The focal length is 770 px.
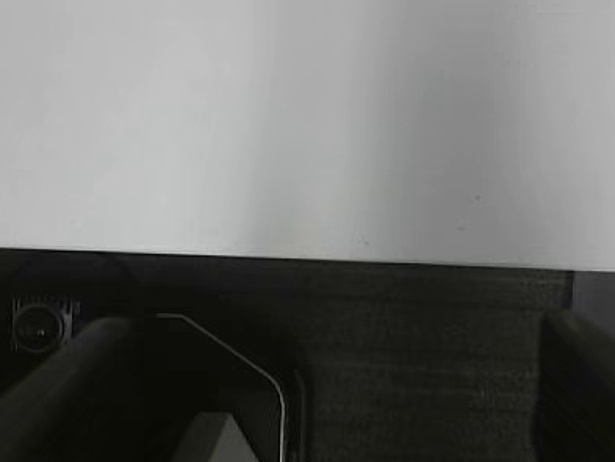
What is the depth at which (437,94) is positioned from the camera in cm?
26.2

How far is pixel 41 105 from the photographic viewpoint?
0.883ft

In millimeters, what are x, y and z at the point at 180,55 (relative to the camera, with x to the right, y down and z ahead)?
(-44, -60, 266)

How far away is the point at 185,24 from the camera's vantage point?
0.266 metres

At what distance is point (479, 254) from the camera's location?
0.263 meters

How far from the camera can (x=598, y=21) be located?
258 millimetres

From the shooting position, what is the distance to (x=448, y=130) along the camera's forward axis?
0.262m

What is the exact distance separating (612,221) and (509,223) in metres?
0.035

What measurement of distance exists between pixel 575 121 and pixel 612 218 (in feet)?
0.118

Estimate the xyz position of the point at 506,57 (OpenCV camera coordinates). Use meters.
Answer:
(0.068, -0.060, 0.260)

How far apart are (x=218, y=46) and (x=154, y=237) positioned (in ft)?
0.228

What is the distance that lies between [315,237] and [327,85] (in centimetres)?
5.3

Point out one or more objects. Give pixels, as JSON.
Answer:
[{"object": "dark floor", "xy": [423, 415]}]

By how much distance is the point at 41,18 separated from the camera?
0.882 feet

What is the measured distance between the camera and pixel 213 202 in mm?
267
